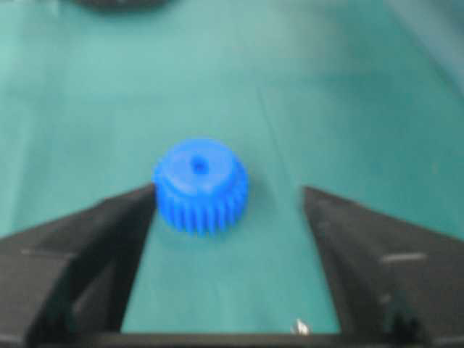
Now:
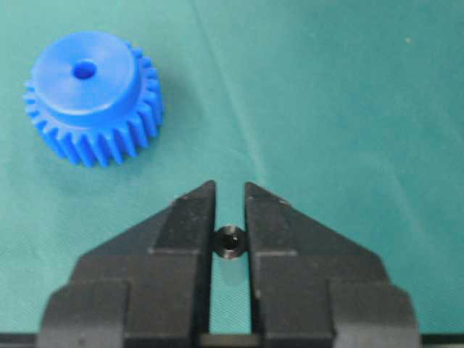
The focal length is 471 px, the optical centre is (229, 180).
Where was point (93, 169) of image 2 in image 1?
[193, 237]
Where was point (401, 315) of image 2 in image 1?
on the gripper
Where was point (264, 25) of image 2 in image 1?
[324, 148]
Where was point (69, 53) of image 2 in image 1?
[189, 151]
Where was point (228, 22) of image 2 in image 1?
[297, 144]
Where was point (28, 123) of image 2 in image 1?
hidden
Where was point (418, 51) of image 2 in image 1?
[444, 176]
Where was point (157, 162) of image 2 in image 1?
[240, 236]
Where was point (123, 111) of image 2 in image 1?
[223, 194]
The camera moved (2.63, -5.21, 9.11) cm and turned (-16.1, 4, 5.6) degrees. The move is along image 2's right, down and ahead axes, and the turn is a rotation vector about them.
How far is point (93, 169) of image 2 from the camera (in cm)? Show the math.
Same point in image 1: (193, 237)
Lens distortion: small
Without the rotation = (193, 237) rotated by (16.1, -4, -5.6) degrees = (159, 109)
Disparity in x = 159 − 93 = 66 px
Pixels from centre = 159 − 229 = -70 px
Depth = (focal length × move right − pixels from centre × move ahead) ÷ disparity = (471 × 2.63 − (-70) × 9.11) ÷ 66 = (1238.73 − (-637.7)) ÷ 66 = 1876.43 ÷ 66 = 28.4 cm
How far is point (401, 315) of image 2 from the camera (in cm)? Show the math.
Same point in image 1: it moves with the camera, so can't triangulate
Depth by eye ≈ 7.9 cm
